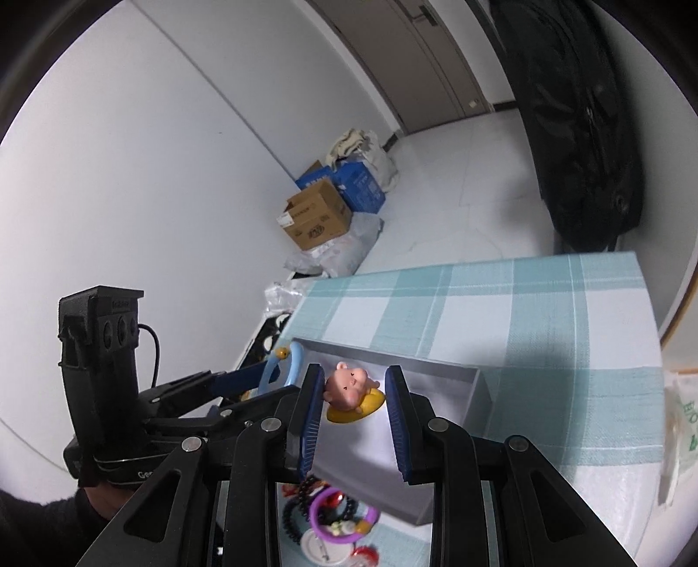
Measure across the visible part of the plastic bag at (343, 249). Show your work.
Actual span ≈ 41.6 cm
Edge pixels: (308, 273), (382, 224)
Span in pixels = √((382 − 308)² + (273 − 224)²) = 89 px
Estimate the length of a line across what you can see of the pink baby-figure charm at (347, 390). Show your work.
Actual span ≈ 2.2 cm
Edge pixels: (336, 409), (361, 368)
Span in pixels = √((361 − 336)² + (409 − 368)²) = 48 px
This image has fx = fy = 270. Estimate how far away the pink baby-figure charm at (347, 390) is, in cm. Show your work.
Distance = focal length × actual span / span in pixels = 270 × 2.2 / 48 = 12.4 cm
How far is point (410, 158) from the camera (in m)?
1.708
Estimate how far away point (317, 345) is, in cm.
24.6
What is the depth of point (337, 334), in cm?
32.3
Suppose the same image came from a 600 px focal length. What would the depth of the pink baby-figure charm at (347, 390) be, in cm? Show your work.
Distance = focal length × actual span / span in pixels = 600 × 2.2 / 48 = 27.5 cm
